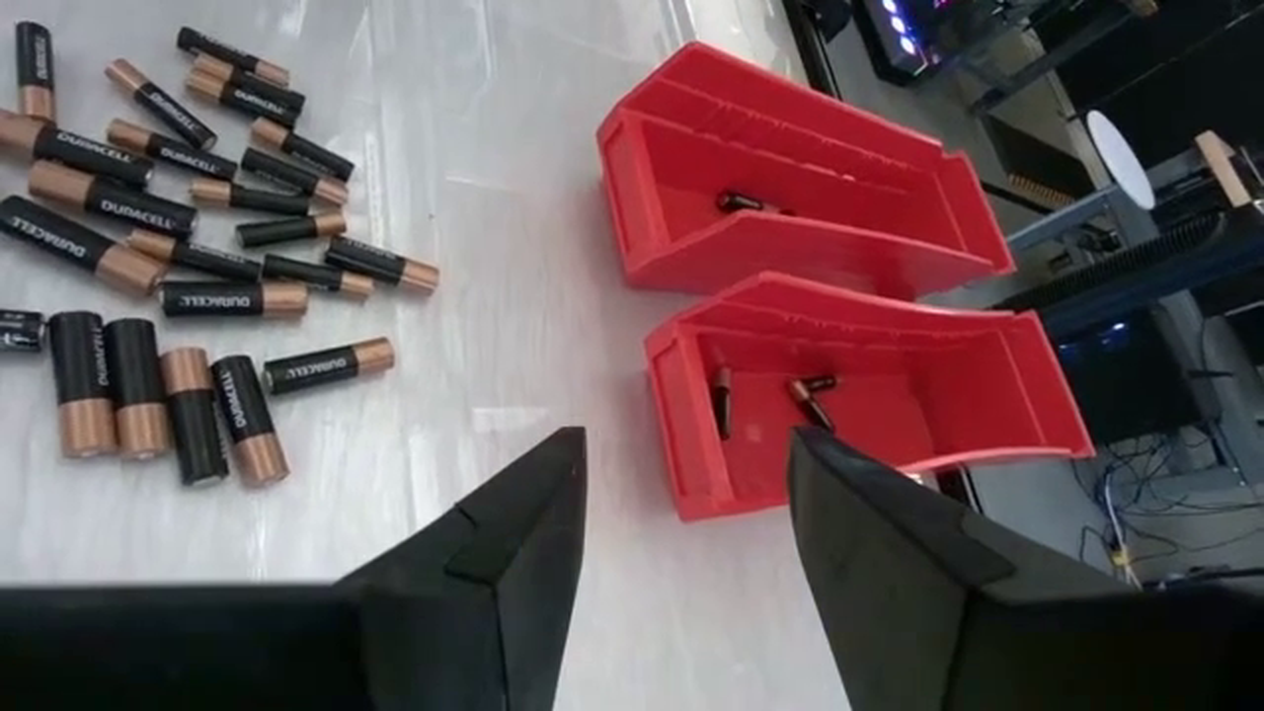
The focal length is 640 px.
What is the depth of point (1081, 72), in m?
3.718
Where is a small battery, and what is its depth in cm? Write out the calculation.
Pixel: (305, 372)
Edges: (266, 379), (393, 352)
Apparent size = sqrt((393 - 266)^2 + (379 - 352)^2) = 130 px
Actual size ≈ 4.9 cm
Depth = focal length * actual size / apparent size = 640 * 4.9 / 130 = 24.1 cm
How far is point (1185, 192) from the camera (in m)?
2.399
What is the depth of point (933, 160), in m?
0.482
